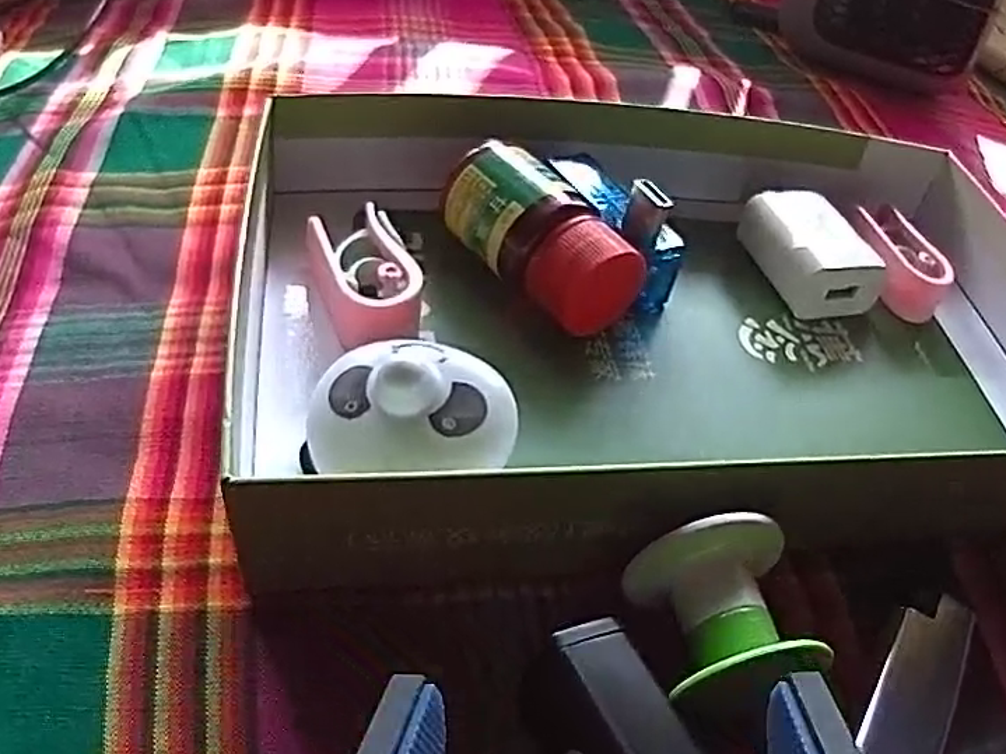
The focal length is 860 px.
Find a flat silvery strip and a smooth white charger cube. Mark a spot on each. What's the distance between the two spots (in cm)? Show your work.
Flat silvery strip: at (918, 683), depth ≈ 17.1 cm
Smooth white charger cube: at (812, 249), depth ≈ 24.4 cm
Gap across the image ≈ 11.1 cm
Depth gap = 24.4 - 17.1 = 7.3 cm
Distance = sqrt(gap across the image^2 + depth gap^2) = sqrt(11.1^2 + 7.3^2) = 13.3 cm
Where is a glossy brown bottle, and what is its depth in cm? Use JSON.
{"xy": [546, 221], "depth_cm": 21.1}
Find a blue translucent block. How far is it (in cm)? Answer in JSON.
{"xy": [662, 249], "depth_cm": 22.7}
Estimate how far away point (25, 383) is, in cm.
18.2
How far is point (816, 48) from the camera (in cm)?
40.4
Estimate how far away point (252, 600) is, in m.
0.16
